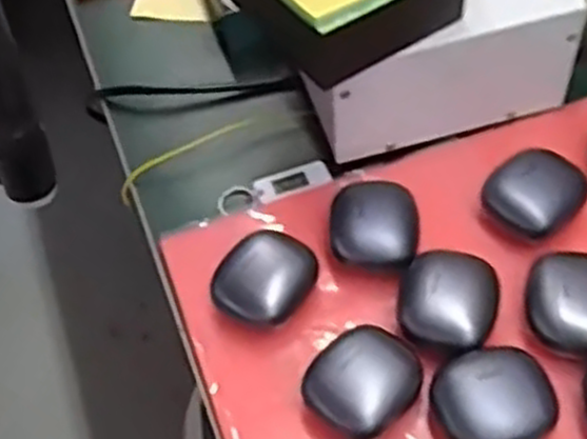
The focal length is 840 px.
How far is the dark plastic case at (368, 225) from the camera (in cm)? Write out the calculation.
Opposite edges: (328, 225), (419, 225)
Real span ≈ 5.1 cm
Span in the image = 419 − 328 = 91 px
Depth = focal length × real span / span in the image = 840 × 5.1 / 91 = 47.1 cm
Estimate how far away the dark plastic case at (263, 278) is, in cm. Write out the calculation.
Opposite edges: (293, 237), (237, 320)
Real span ≈ 5.5 cm
Span in the image = √((293 − 237)² + (320 − 237)²) = 100 px
Depth = focal length × real span / span in the image = 840 × 5.5 / 100 = 46.2 cm
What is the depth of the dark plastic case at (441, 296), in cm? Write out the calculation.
Opposite edges: (448, 250), (448, 354)
Real span ≈ 5.5 cm
Span in the image = 354 − 250 = 104 px
Depth = focal length × real span / span in the image = 840 × 5.5 / 104 = 44.4 cm
